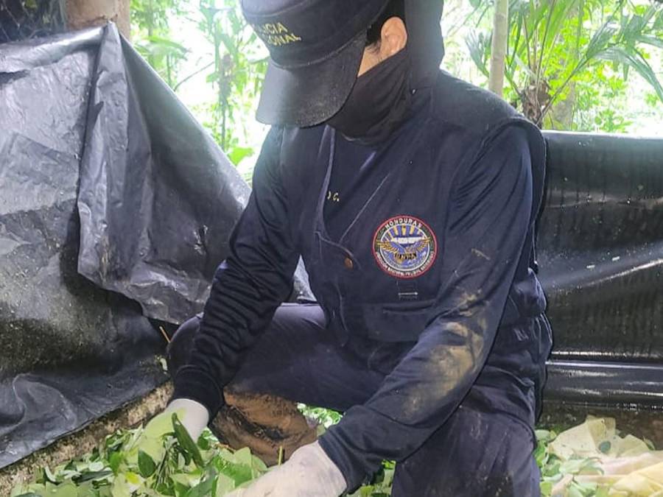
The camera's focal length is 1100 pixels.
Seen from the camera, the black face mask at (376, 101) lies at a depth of 1.53 meters.
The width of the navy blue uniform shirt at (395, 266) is 0.56 meters.
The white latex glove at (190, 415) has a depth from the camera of 1.64 meters.
